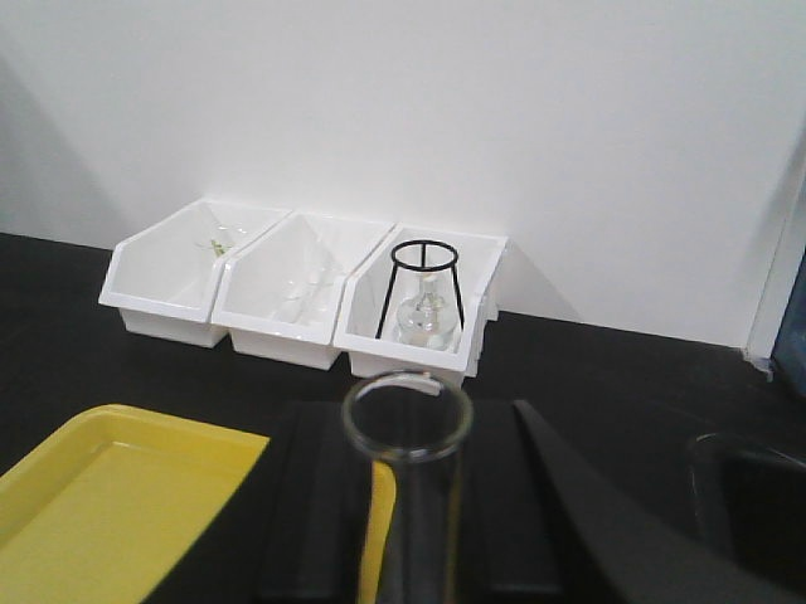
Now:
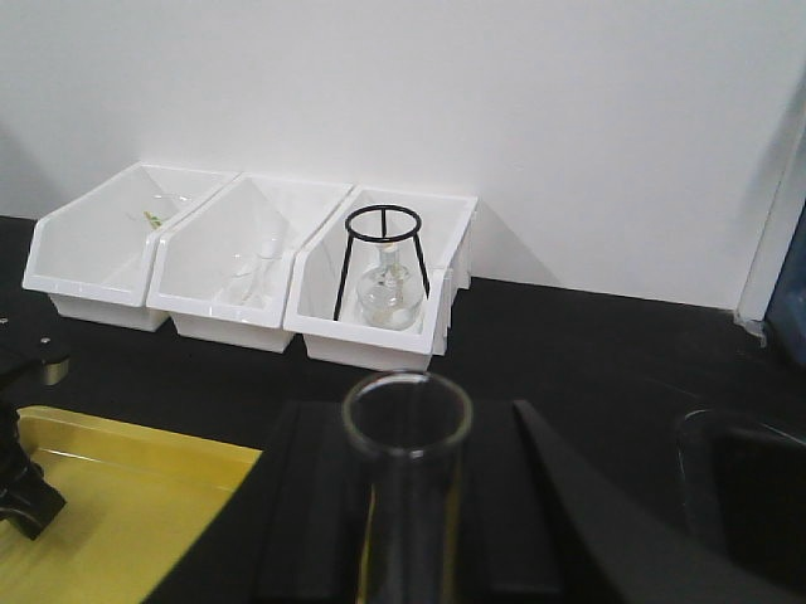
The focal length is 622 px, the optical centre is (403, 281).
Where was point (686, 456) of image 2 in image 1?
[697, 472]
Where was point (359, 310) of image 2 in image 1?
[397, 334]
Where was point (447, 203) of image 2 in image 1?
[480, 241]
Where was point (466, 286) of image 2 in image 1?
[495, 318]
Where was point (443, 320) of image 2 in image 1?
[477, 343]
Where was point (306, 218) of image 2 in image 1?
[350, 252]
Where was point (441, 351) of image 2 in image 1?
[473, 373]
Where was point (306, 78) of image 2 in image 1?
[359, 129]
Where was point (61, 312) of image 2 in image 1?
[128, 328]
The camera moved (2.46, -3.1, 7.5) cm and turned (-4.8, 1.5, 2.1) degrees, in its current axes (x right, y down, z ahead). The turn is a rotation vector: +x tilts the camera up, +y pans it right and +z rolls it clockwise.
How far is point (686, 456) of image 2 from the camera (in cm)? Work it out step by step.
Same point in image 1: (697, 472)
Lens distortion: small
Corrected for the turn = (697, 472) rotated by (4.8, -1.5, -2.1) degrees = (677, 404)
Parallax in y = 404 − 456 = -52 px
Pixels from centre = 404 − 281 = 123 px
Depth = (focal length × move down − pixels from centre × move ahead) / parallax = (622 × (-3.1) − 123 × 7.5) / (-52) = (-1928.2 − 922.5) / (-52) = -2850.7 / (-52) = 54.8 cm
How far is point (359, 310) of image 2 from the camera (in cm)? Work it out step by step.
Same point in image 1: (397, 334)
Lens distortion: small
Corrected for the turn = (397, 334) rotated by (4.8, -1.5, -2.1) degrees = (382, 282)
Parallax in y = 282 − 310 = -28 px
Pixels from centre = 282 − 281 = 1 px
Depth = (focal length × move down − pixels from centre × move ahead) / parallax = (622 × (-3.1) − 1 × 7.5) / (-28) = (-1928.2 − 7.5) / (-28) = -1935.7 / (-28) = 69.1 cm
